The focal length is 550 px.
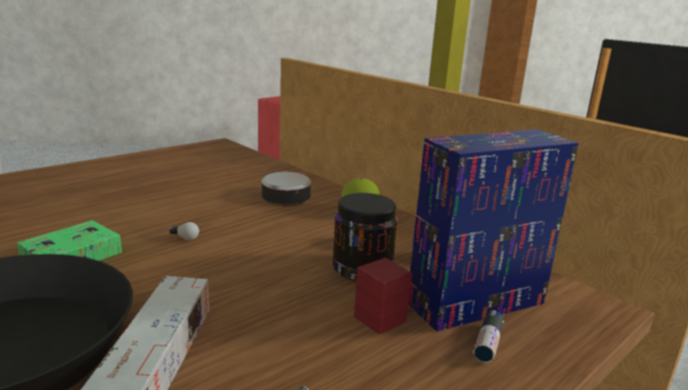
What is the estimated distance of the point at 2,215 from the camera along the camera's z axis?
821 mm

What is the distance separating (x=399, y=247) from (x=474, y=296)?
201 millimetres

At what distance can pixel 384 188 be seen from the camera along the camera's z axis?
1187 millimetres

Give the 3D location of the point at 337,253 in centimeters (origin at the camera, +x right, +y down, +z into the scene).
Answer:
(-0.8, 7.4, 69.2)

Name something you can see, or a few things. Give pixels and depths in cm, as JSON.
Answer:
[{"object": "battery", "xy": [488, 336], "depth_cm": 55.9}, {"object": "can", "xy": [286, 189], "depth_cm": 90.1}, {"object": "box", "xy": [147, 353], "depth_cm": 47.4}]

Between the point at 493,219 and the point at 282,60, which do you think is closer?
the point at 493,219

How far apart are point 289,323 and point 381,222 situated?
16.4 cm

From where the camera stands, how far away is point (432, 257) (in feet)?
1.930

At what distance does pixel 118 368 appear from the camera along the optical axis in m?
0.453

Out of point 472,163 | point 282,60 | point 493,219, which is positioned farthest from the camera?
point 282,60

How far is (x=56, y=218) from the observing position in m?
0.822

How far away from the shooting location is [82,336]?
1.806 feet

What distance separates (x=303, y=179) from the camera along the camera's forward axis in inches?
36.96

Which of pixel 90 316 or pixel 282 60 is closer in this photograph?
pixel 90 316

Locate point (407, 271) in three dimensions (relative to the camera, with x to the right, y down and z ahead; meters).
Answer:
(0.069, 0.083, 0.588)

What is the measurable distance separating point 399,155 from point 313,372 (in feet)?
2.218

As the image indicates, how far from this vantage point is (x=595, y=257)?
0.875 metres

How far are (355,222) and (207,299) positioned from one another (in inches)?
7.67
